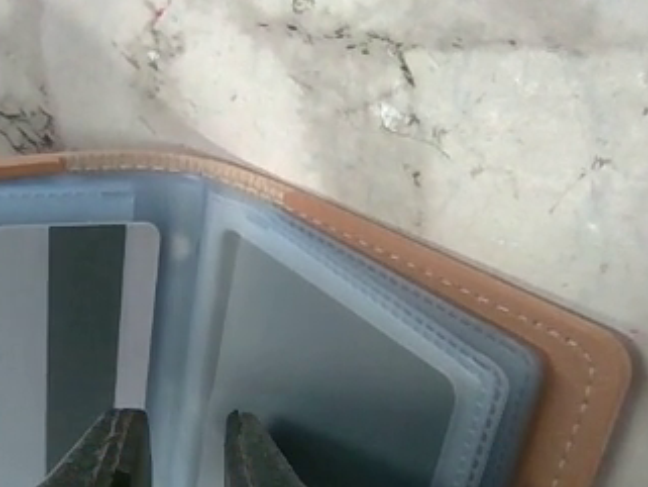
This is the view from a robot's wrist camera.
Prompt: Tell me how far into the scene the point at (128, 203) sits, measured from the camera. Answer in cm.
Response: 14.7 cm.

Prompt: I want to know how far the point at (358, 289) is from the point at (108, 118). Answer in cm.
Response: 7.0 cm.

Prompt: How far from the camera would you say the point at (108, 118) is in cm?
Response: 17.0 cm.

Prompt: Is the point at (217, 195) less than 8 cm from the camera?
Response: No.

Prompt: please estimate depth for the point at (194, 55)
Answer in cm.
Response: 15.2 cm.

Prompt: From where this photo was taken, how far away is the point at (23, 81) in cm?
Response: 18.7 cm.

Prompt: Distance, the point at (23, 81) to the point at (128, 203) in cm?
Response: 5.8 cm.

Prompt: please estimate depth for the point at (586, 273)
Answer in cm.
Response: 11.4 cm.

